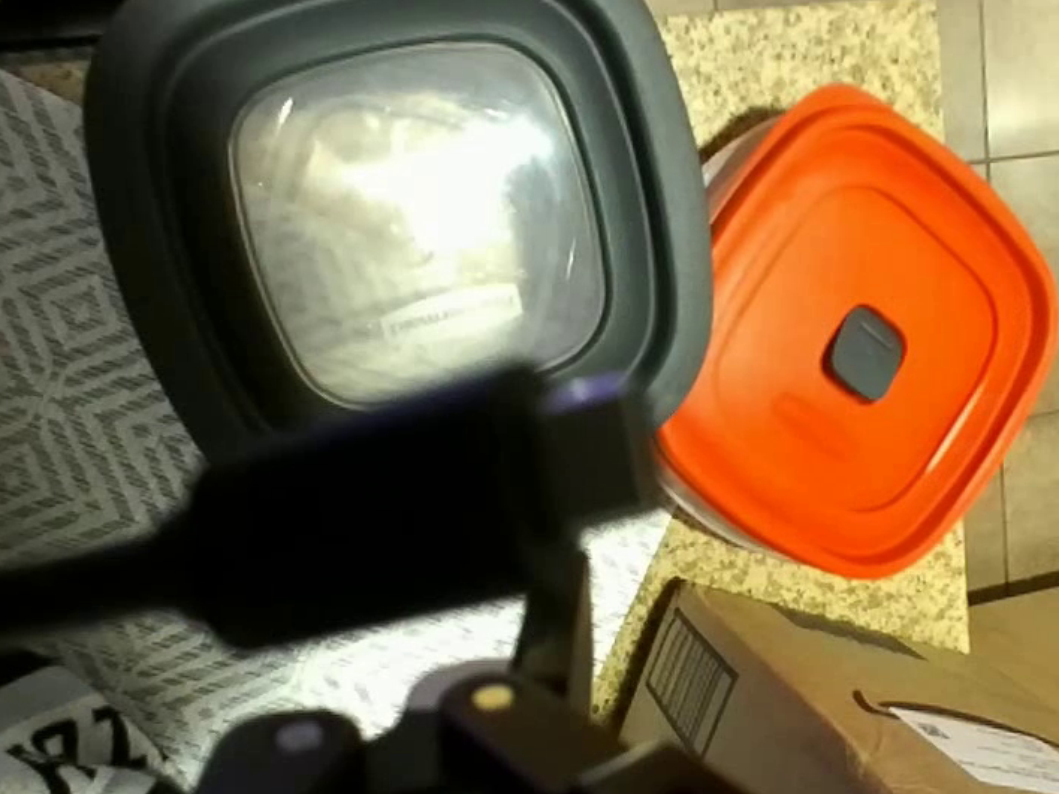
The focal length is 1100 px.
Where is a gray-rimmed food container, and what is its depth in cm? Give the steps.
Pixel: (403, 223)
Edges: (98, 206), (697, 163)
Apparent size = √((697 − 98)² + (206 − 163)²) = 601 px
Real size ≈ 17.8 cm
Depth = focal length × real size ÷ apparent size = 1100 × 17.8 ÷ 601 = 32.6 cm
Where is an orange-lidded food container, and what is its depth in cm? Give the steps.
Pixel: (827, 253)
Edges: (828, 573), (903, 117)
Apparent size = √((903 − 828)² + (573 − 117)²) = 462 px
Real size ≈ 17.6 cm
Depth = focal length × real size ÷ apparent size = 1100 × 17.6 ÷ 462 = 41.9 cm
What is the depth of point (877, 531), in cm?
44.6
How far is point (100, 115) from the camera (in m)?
0.305
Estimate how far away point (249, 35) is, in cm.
31.6
